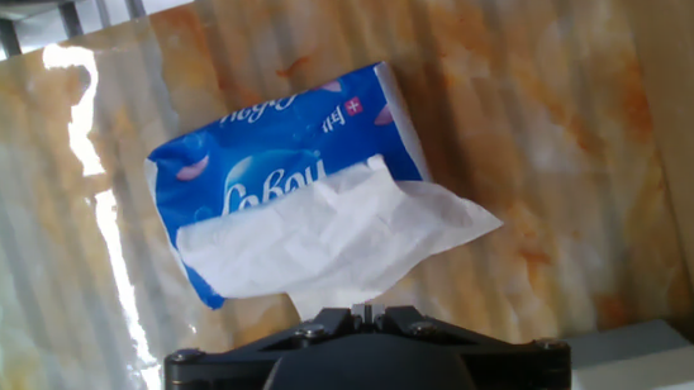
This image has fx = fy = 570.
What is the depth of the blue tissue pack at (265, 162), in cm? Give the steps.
True size ≈ 14.2 cm
Endpoints: (153, 195), (409, 120)
Apparent size = √((409 - 153)² + (195 - 120)²) = 267 px
Distance from the camera = focal length × true size / apparent size = 570 × 14.2 / 267 = 30.3 cm
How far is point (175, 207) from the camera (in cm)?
30.3
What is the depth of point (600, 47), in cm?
32.8
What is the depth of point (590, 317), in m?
0.35
